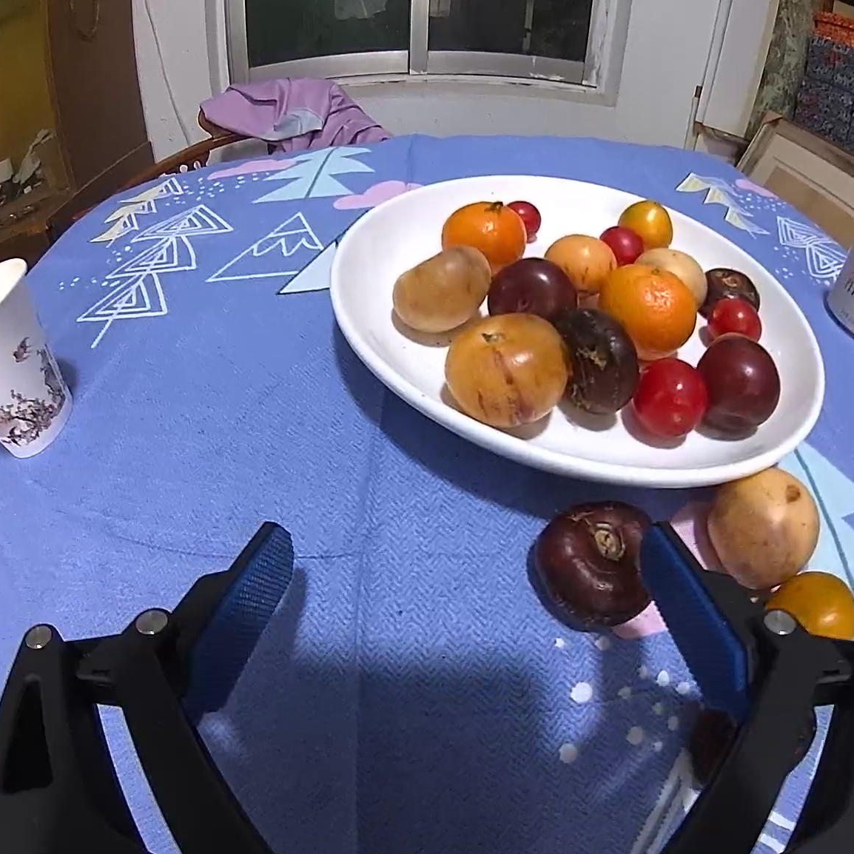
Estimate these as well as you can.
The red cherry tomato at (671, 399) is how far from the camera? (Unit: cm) 15.7
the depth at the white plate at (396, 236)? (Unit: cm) 24.5
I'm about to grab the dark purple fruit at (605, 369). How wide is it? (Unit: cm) 2.4
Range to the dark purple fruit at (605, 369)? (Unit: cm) 15.5
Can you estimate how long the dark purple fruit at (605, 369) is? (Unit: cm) 3.9
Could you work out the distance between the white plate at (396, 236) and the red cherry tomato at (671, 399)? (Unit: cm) 17.3
